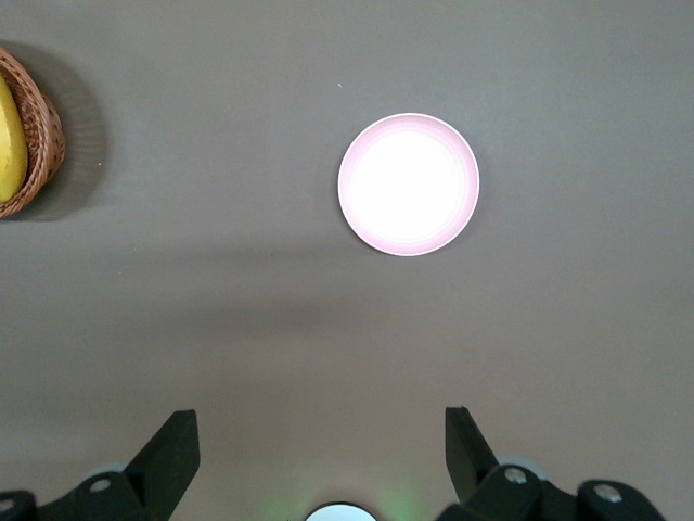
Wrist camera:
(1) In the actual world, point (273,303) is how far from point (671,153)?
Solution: roughly 61.3 cm
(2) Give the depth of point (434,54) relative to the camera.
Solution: roughly 57.4 cm
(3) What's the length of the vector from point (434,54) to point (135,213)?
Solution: roughly 49.3 cm
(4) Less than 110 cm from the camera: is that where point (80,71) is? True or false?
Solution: true
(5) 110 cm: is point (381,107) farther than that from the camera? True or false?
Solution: false
